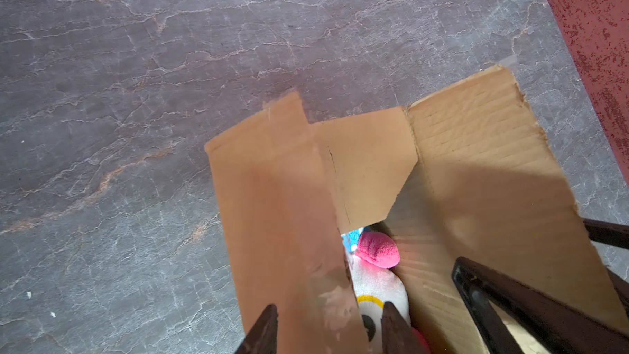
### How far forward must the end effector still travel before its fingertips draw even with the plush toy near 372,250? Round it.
10 centimeters

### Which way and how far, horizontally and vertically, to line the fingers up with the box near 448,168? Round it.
8 centimeters to the right / 3 centimeters up

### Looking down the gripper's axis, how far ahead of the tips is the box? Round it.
8 centimeters

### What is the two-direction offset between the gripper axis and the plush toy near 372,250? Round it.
4 centimeters to the right / 6 centimeters down

